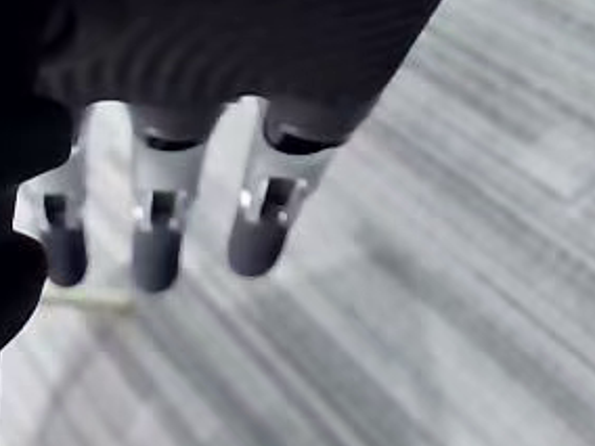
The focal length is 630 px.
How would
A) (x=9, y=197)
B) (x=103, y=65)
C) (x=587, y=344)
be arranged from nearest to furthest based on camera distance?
(x=9, y=197) < (x=103, y=65) < (x=587, y=344)

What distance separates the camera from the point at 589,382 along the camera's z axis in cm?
53.0

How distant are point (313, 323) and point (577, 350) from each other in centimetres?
22.7

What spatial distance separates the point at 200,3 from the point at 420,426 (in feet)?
1.864

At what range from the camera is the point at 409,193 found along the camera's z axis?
63.1cm

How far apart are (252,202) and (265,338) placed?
548mm

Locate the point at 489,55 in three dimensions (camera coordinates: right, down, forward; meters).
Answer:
(0.148, -0.131, 0.606)

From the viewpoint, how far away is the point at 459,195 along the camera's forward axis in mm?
604

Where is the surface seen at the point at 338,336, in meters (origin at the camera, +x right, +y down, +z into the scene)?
(0.041, 0.112, 0.643)

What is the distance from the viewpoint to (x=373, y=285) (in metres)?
0.633

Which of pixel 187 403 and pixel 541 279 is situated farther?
pixel 187 403

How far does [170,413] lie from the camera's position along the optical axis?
74.4 cm

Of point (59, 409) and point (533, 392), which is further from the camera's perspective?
point (59, 409)

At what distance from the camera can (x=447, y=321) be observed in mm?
594

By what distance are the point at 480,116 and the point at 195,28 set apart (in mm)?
553

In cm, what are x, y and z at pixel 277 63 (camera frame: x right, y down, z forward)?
(-0.3, -2.0, 8.9)

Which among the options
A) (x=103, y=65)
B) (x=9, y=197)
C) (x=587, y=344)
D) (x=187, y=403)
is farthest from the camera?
(x=187, y=403)

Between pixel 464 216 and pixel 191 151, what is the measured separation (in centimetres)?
49.0

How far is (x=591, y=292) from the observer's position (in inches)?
21.24

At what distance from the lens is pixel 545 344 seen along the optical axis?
0.551m

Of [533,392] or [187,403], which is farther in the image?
[187,403]

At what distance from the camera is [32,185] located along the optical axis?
0.137 metres

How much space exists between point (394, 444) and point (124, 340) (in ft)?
1.203
